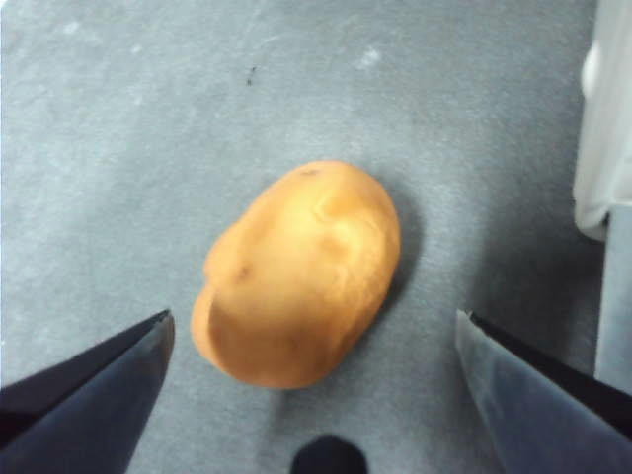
**Find the distance between the oven seen at 614,127 and the camera. Measure in inches.**
Around 4.7 inches.

**Please report the distance between the lens and point 19,85. Measure in inches.**
Around 13.8 inches.

**Between point 322,266 and point 508,419, what's closest to the camera?**
Point 508,419.

**What's the distance to point 363,360 from the camera position, in inches?**
Around 6.7 inches.

**camera to point 104,410 distance pls
Measure in inches.**
Around 3.7 inches.

**How far away does point 107,385 sit from the point where this was shot, in inches?**
Around 3.7 inches.

